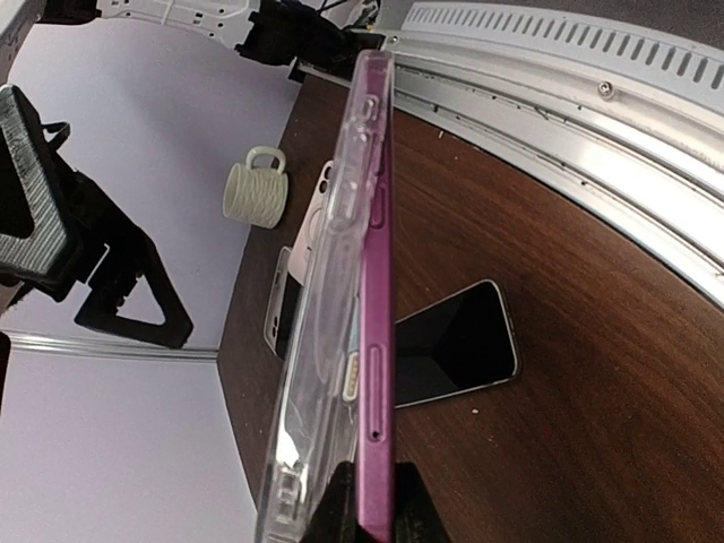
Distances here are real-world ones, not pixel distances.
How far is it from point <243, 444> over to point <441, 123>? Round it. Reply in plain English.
My estimate is 67 centimeters.
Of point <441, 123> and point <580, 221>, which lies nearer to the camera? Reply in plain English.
The closer one is point <580, 221>.
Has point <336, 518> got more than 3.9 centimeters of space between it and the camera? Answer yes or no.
Yes.
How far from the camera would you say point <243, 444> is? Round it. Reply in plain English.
About 68 centimeters from the camera.
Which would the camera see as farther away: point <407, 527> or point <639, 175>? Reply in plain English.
Point <639, 175> sits farther back.
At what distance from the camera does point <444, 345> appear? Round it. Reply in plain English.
I'd estimate 28 centimeters.
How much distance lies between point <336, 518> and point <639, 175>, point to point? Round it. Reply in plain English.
About 22 centimeters apart.
